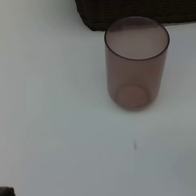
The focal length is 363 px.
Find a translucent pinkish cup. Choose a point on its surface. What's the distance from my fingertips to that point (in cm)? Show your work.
Where the fingertips would meet: at (129, 195), depth ≈ 12.4 cm
Translucent pinkish cup: at (137, 60), depth ≈ 35.3 cm
Forward = object depth − fingertip depth = 35.3 − 12.4 = 22.9 cm
Right of the fingertips ≈ 1.4 cm
Down from the fingertips ≈ -7.5 cm
Straight-line distance = √(forward² + right² + down²) = √(22.9² + 1.4² + (-7.5)²) = 24.1 cm
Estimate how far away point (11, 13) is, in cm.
54.1
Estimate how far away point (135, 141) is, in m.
0.41
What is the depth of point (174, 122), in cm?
42.2
